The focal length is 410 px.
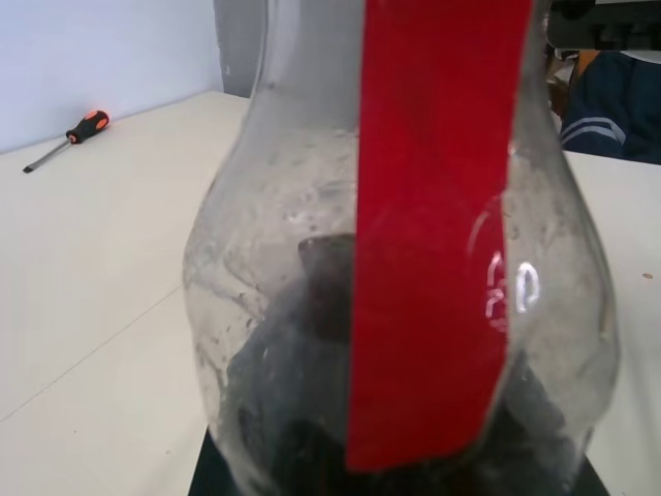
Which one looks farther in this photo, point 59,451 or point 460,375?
point 59,451

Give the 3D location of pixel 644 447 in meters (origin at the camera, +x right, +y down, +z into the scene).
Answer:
(0.157, 0.099, 0.202)

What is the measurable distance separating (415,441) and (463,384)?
0.55 inches

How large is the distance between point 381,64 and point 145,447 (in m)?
0.206

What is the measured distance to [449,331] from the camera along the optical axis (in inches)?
3.26

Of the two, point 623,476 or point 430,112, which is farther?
point 623,476

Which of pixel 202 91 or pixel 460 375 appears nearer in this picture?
pixel 460 375

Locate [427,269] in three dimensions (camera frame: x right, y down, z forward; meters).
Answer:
(0.022, 0.004, 0.095)

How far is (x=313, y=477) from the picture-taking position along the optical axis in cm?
6.6

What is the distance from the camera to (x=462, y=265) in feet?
0.337

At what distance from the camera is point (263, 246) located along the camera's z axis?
202 millimetres

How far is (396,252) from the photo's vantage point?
97 mm

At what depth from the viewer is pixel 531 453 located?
0.224 feet

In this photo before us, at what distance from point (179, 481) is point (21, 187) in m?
0.414

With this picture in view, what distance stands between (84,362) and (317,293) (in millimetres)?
201

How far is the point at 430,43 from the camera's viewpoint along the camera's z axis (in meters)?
0.105

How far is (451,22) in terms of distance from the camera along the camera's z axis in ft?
0.334
